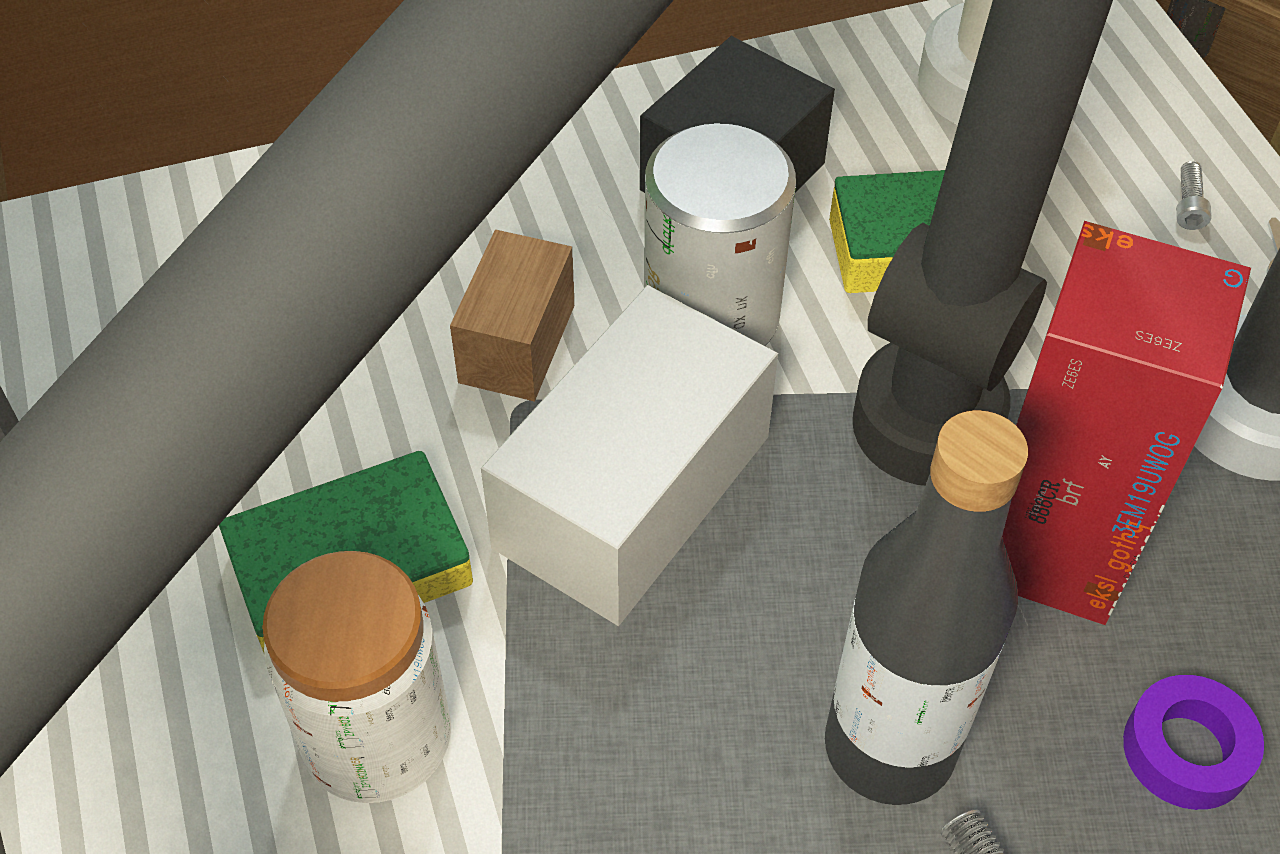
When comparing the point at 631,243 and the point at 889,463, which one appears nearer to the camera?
the point at 889,463

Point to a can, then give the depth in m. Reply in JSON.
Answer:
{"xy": [720, 225], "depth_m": 0.761}

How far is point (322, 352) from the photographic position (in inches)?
12.86

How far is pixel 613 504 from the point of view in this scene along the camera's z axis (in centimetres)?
71.2

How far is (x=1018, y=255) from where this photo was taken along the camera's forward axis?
69.9 centimetres

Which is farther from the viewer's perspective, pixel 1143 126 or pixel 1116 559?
pixel 1143 126

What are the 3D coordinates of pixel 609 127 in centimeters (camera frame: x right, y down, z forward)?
(-1.8, -17.9, 95.5)

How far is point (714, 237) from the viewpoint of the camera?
0.765m

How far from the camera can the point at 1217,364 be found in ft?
2.011

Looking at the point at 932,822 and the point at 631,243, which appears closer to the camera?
the point at 932,822

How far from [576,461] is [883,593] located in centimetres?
18.3

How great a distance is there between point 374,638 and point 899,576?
0.673ft

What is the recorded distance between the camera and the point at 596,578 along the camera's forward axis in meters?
0.733

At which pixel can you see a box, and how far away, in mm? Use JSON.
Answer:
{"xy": [1116, 411], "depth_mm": 640}

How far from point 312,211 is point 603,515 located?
398 mm

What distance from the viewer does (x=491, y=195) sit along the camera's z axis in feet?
1.131

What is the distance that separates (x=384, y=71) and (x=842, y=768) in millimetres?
457

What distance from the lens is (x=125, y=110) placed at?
2.165 metres

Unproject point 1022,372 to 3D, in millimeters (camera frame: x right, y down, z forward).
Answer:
(203, -29, 847)
